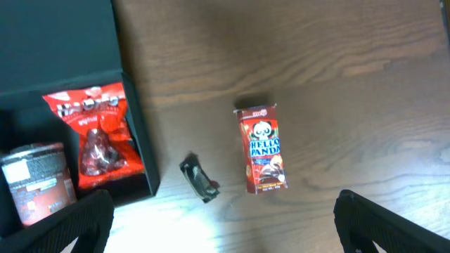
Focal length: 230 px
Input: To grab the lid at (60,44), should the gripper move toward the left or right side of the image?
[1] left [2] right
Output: [1]
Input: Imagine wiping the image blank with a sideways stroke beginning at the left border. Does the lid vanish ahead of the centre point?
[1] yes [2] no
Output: [1]
